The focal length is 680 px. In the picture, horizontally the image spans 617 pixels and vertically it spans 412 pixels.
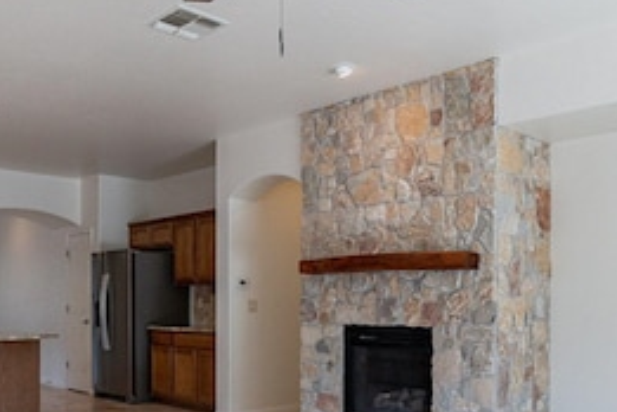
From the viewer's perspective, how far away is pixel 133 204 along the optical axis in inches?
347

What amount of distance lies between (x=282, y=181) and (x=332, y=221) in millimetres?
1177

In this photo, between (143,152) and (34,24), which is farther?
(143,152)

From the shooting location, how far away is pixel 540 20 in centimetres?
401

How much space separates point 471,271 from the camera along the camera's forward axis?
14.8ft

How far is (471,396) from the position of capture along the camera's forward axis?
174 inches

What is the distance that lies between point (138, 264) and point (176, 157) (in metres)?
1.37

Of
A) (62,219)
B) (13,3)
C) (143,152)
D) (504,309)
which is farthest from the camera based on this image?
(62,219)

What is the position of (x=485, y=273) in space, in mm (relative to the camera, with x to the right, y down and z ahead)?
(1151, 461, 4449)

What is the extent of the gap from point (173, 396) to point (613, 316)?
4.77m

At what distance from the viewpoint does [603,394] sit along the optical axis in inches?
183

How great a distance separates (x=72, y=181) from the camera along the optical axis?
868 cm

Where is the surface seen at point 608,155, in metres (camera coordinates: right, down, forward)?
(2.06, -0.32, 4.83)

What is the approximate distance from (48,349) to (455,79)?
7.29 m

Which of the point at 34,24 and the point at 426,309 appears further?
the point at 426,309

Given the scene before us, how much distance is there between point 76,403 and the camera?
300 inches

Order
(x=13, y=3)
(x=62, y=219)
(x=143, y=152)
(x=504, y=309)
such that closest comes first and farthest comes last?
(x=13, y=3) < (x=504, y=309) < (x=143, y=152) < (x=62, y=219)

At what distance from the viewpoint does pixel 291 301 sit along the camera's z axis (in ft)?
23.3

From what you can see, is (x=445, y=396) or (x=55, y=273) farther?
(x=55, y=273)

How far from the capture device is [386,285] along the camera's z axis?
5.01m

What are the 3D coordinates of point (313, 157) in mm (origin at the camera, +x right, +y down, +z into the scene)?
(31, -363, 5716)

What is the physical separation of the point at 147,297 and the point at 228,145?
2.39 m

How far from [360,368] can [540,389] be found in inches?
52.1
